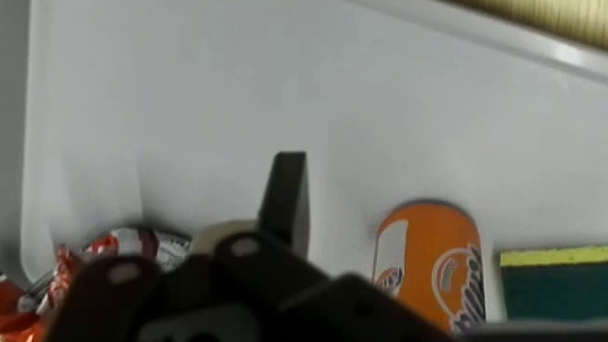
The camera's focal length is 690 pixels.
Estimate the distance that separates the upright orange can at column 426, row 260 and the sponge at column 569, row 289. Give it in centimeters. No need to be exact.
Roughly 9 cm.
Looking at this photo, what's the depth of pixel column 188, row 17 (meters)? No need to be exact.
Roughly 0.31 m.
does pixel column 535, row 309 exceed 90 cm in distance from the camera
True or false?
False.
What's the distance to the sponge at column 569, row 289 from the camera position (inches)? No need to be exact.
Roughly 14 in.
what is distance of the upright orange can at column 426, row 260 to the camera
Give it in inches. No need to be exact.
Roughly 13 in.
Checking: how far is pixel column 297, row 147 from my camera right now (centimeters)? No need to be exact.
Roughly 35 cm.
